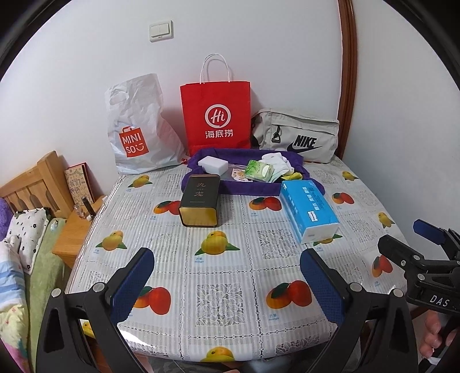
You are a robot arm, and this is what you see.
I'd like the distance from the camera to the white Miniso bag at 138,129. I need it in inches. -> 17.4
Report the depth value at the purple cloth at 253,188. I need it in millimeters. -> 456
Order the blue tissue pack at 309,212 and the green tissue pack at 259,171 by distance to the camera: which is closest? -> blue tissue pack
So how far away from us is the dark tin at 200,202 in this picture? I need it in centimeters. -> 35.8
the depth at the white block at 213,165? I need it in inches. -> 20.0
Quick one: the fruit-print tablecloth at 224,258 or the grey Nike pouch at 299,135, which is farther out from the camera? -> grey Nike pouch
